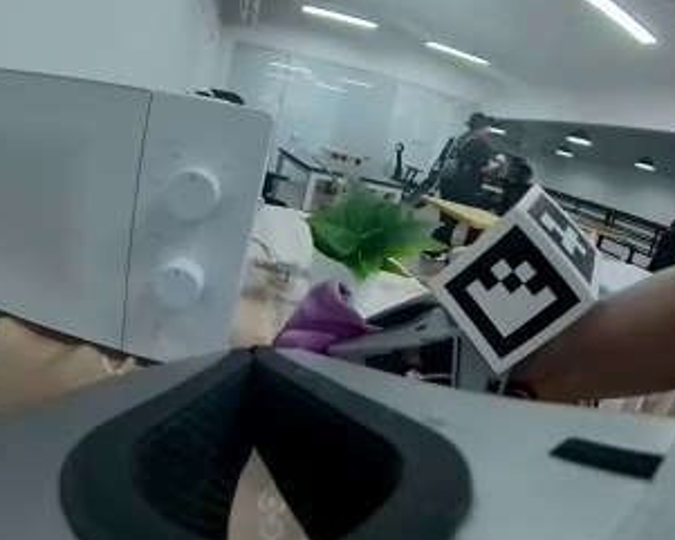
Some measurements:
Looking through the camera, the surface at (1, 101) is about 16.4 cm away.
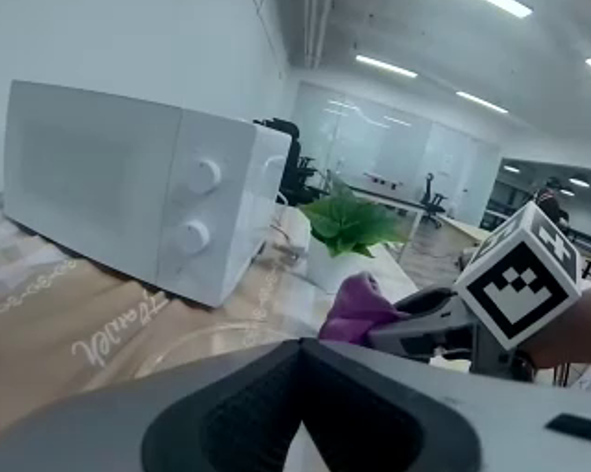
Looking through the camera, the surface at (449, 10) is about 292.7 cm away.
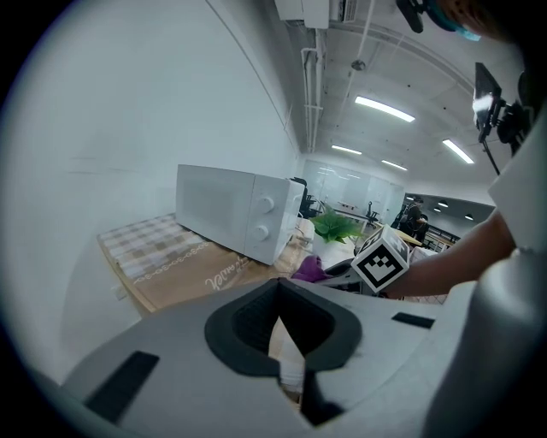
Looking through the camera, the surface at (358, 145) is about 405.9 cm away.
